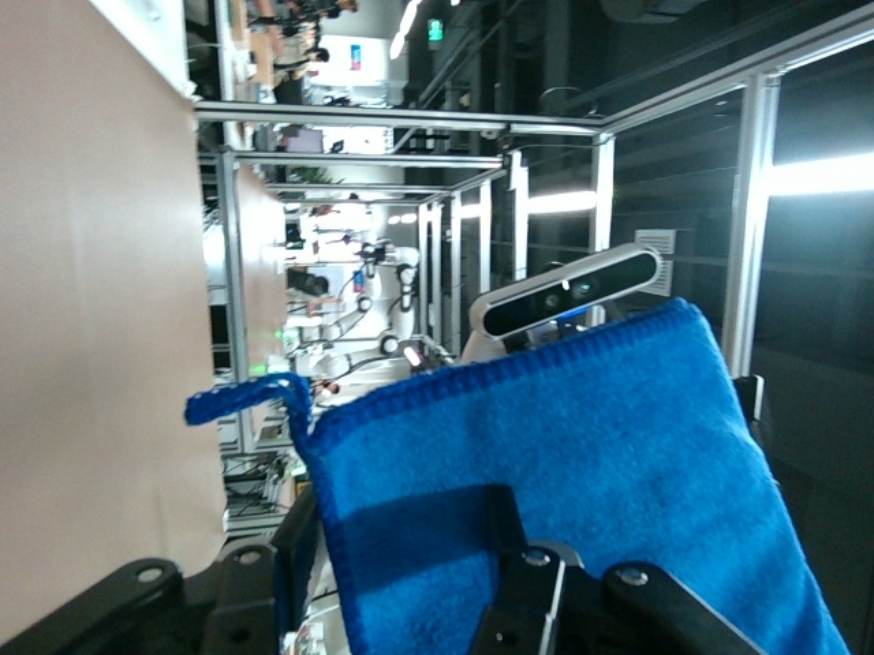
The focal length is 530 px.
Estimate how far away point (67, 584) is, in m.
0.617
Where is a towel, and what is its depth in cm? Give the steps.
Pixel: (615, 430)
Opposite edges: (342, 599), (769, 473)
Size in the image = sqrt((769 - 342)**2 + (599 - 473)**2) = 445 px
Real size ~ 12.9 cm
Depth = focal length * real size / size in the image = 530 * 12.9 / 445 = 15.4 cm
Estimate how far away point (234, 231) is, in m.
2.015
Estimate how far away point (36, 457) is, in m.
0.564
